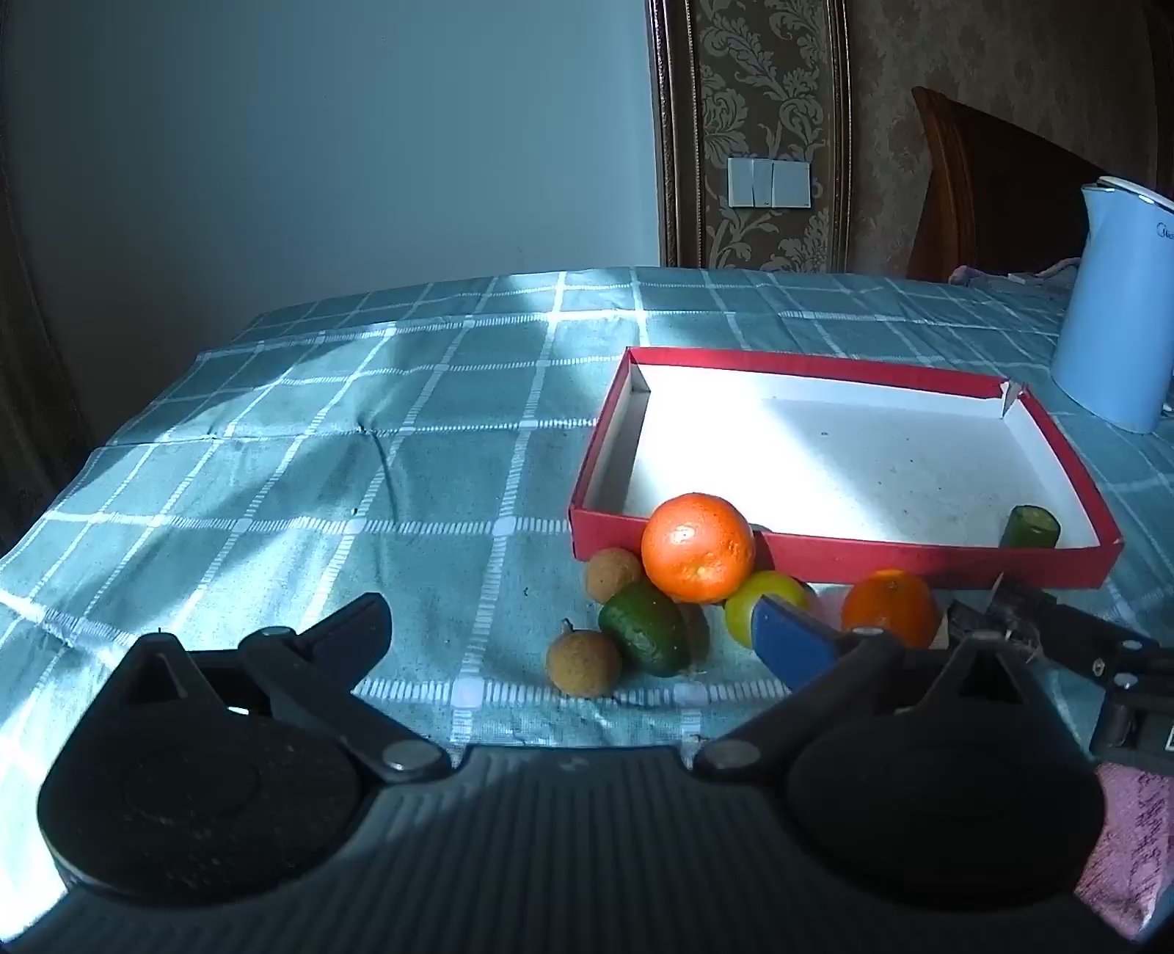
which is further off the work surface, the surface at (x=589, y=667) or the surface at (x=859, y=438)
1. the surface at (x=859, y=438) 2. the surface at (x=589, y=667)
2.

